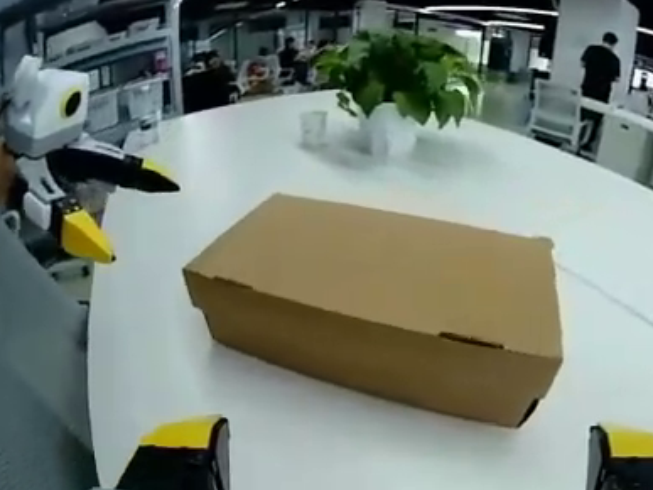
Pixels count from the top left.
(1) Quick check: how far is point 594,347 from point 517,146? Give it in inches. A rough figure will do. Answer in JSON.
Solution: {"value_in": 32}
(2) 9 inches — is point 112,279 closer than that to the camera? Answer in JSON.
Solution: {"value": false}
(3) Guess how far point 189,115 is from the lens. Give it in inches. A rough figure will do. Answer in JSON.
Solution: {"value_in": 60}
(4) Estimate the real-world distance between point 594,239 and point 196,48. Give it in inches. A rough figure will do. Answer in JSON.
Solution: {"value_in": 265}
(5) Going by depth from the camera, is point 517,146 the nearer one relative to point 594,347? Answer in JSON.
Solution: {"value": false}
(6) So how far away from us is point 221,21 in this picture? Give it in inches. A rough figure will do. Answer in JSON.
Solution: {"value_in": 211}
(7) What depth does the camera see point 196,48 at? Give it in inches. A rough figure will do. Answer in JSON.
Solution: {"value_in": 214}
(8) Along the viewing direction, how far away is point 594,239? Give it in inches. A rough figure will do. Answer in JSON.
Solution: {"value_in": 18}
